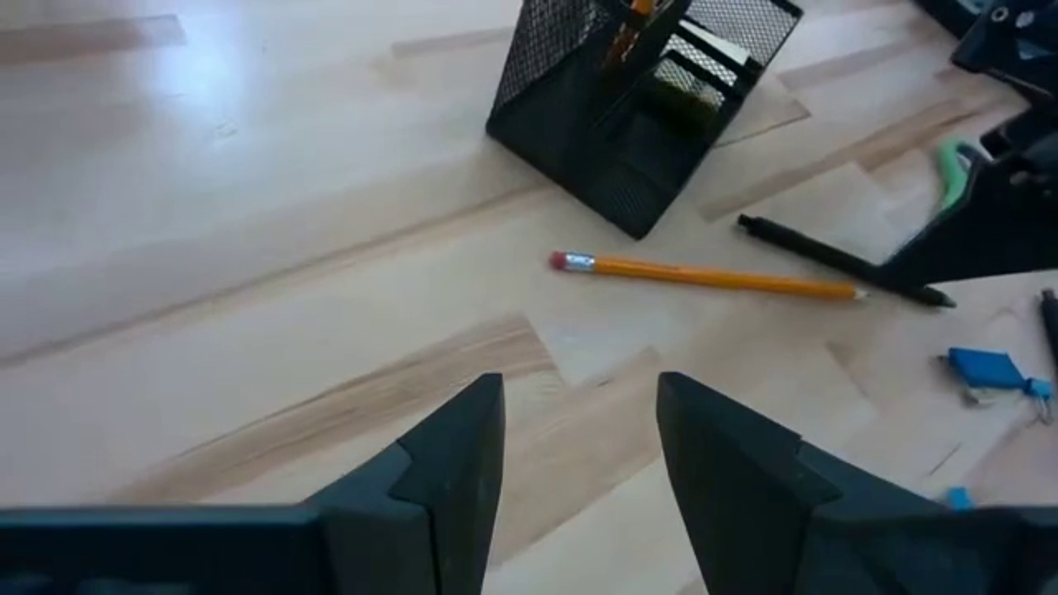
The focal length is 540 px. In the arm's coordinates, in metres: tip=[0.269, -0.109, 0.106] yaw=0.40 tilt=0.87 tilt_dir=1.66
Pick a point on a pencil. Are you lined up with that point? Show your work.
Pencil: at (567, 261)
Where the gripper would land if lowered straight down: (460, 475)
Gap right in the picture ≈ 0.046 m
Gap up in the picture ≈ 0.101 m
Picture right, in the arm's axes = (cos(yaw), sin(yaw)) = (cos(0.40), sin(0.40)) = (0.921, 0.389)
Picture up, in the arm's axes = (-sin(yaw), cos(yaw)) = (-0.389, 0.921)
Move = gap right * picture right + gap up * picture up = 0.046 * (0.921, 0.389) + 0.101 * (-0.389, 0.921) = (0.003, 0.111) m
Target = tip + move = (0.269, -0.109) + (0.003, 0.111) = (0.272, 0.002) m
Length of the move = sqrt(0.003^2 + 0.111^2) = 0.111 m
Lined up (within 0.02 m)? 0.111 >= 0.02, so no
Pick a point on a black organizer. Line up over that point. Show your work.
Black organizer: at (615, 121)
Where the gripper would land if lowered straight down: (460, 475)
Gap right in the picture ≈ 0.080 m
Gap up in the picture ≈ 0.206 m
Picture right, in the arm's axes = (cos(yaw), sin(yaw)) = (cos(0.40), sin(0.40)) = (0.921, 0.389)
Picture up, in the arm's axes = (-sin(yaw), cos(yaw)) = (-0.389, 0.921)
Move = gap right * picture right + gap up * picture up = 0.080 * (0.921, 0.389) + 0.206 * (-0.389, 0.921) = (-0.006, 0.221) m
Target = tip + move = (0.269, -0.109) + (-0.006, 0.221) = (0.263, 0.112) m
Length of the move = sqrt((-0.006)^2 + 0.221^2) = 0.221 m
Already lined up (within 0.02 m)? 0.221 >= 0.02, so no
